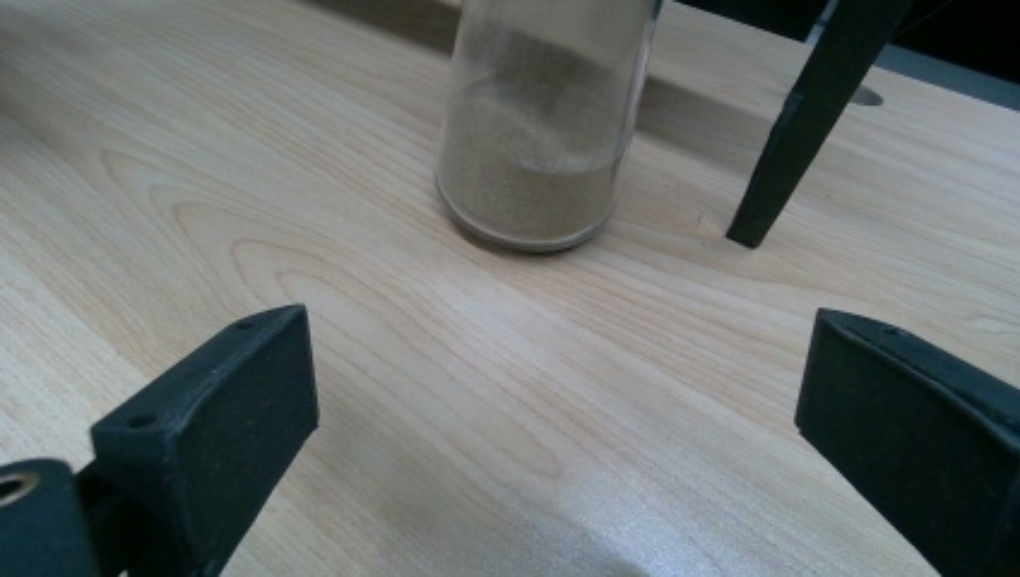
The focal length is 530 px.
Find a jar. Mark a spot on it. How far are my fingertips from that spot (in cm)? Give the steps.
Where the fingertips would meet: pixel (550, 318), depth ≈ 11.2 cm
Jar: pixel (547, 123), depth ≈ 12.7 cm
Forward = object depth − fingertip depth = 12.7 − 11.2 = 1.5 cm
Right of the fingertips ≈ 0.0 cm
Down from the fingertips ≈ -4.7 cm
Total distance = √(forward² + right² + down²) = √(1.5² + 0.0² + (-4.7)²) = 4.9 cm
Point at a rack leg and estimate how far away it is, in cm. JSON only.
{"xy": [804, 123], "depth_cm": 14.4}
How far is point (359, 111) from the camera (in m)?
0.198
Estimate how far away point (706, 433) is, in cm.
12.2
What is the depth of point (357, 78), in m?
0.216
